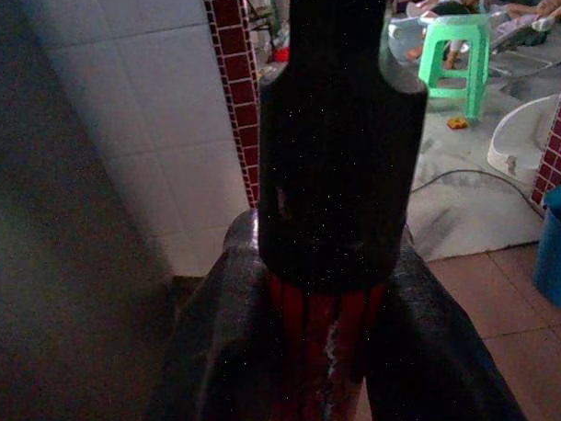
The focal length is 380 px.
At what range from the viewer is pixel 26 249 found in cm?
50.9

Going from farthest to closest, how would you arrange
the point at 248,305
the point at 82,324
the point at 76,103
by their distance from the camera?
the point at 76,103 → the point at 82,324 → the point at 248,305

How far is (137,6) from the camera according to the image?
69.4cm

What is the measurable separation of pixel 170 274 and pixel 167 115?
456 mm

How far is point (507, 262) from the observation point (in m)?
1.078

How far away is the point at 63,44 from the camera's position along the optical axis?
721 mm

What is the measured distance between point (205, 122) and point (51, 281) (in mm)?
445

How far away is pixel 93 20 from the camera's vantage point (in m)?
0.702

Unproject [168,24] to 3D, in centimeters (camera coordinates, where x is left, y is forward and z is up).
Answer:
(21.4, 71.5, 35.7)

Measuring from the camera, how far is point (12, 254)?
48.0 cm

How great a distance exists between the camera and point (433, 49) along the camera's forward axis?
5.769ft

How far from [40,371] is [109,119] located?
1.718 feet

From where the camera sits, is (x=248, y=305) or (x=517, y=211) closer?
(x=248, y=305)

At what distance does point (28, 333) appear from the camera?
481 millimetres

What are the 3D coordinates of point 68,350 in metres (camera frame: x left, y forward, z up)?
(0.308, 0.549, -0.204)

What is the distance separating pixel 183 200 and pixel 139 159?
0.145 metres

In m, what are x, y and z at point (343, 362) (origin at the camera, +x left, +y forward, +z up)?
(-0.011, 0.068, -0.028)

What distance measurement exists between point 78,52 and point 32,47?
10.8cm

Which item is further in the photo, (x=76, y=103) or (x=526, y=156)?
(x=526, y=156)

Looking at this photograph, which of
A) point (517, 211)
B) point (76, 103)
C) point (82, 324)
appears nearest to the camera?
point (82, 324)

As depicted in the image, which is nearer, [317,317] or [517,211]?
[317,317]

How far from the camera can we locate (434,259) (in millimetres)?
1135

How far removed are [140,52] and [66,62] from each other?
146 mm
